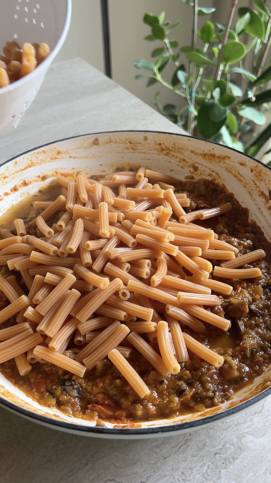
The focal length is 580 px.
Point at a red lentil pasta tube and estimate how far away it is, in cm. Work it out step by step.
Location: (60, 360)
Opposite edges: (35, 348), (84, 372)
Size in pixels = √((84 − 35)² + (372 − 348)²) = 55 px
Real size ≈ 4.8 cm
Depth = focal length × real size ÷ size in pixels = 580 × 4.8 ÷ 55 = 50.6 cm
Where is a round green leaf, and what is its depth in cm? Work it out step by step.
Location: (207, 122)
Opposite edges: (205, 101), (211, 138)
Size in pixels = √((211 − 205)² + (138 − 101)²) = 37 px
Real size ≈ 5.0 cm
Depth = focal length × real size ÷ size in pixels = 580 × 5.0 ÷ 37 = 78.4 cm
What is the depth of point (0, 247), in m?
0.61
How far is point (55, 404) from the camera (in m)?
0.49
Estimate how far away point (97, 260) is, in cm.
55.9
